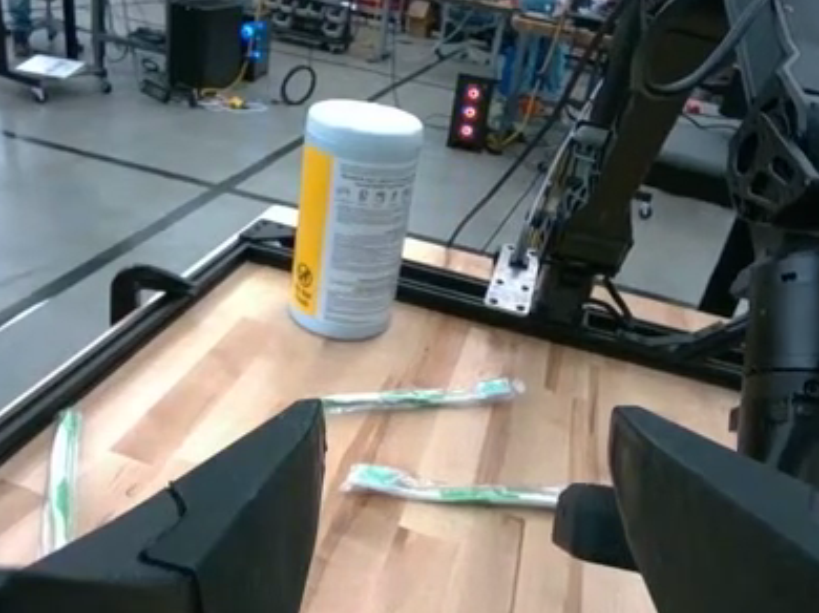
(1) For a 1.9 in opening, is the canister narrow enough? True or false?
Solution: false
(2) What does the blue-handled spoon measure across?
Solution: I can't see the blue-handled spoon here.
